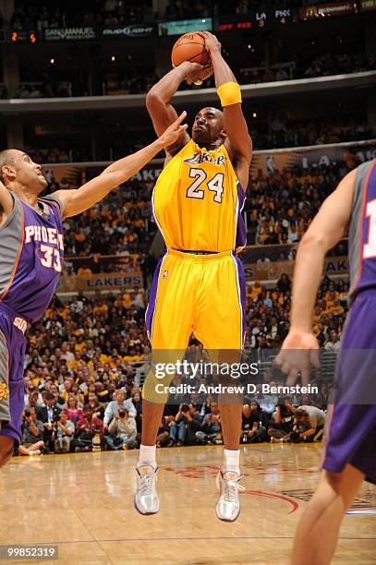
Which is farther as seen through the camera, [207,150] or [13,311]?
[207,150]

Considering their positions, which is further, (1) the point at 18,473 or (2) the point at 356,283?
(1) the point at 18,473

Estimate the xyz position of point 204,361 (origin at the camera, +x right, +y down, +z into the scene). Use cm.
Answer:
(34, 162, 1530)

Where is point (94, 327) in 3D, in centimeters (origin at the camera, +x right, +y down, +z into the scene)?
(-261, 126, 2092)

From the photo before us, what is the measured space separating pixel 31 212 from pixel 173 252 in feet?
3.92

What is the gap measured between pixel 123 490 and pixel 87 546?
10.6ft

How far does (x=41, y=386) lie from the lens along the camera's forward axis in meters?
15.5

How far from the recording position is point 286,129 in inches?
1128

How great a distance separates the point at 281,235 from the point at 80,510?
1770 centimetres

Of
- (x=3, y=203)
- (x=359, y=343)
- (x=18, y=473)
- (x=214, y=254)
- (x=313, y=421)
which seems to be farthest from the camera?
(x=313, y=421)

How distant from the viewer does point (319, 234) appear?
2744mm

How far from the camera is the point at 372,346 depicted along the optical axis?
100 inches

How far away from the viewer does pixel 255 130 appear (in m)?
29.2

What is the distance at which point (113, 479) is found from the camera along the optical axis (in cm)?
936

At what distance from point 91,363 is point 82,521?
1207 centimetres

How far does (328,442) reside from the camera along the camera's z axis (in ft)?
8.55

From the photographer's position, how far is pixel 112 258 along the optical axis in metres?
23.4

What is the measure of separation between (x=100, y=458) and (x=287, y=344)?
411 inches

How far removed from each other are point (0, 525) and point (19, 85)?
25.6 metres

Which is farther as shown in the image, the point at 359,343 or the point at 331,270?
the point at 331,270

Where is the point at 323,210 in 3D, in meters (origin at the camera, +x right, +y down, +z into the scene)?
(0.51, -0.27, 2.80)

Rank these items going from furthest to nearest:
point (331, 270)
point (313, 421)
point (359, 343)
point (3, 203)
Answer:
point (331, 270) → point (313, 421) → point (3, 203) → point (359, 343)

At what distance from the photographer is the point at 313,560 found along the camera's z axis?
2.61 m
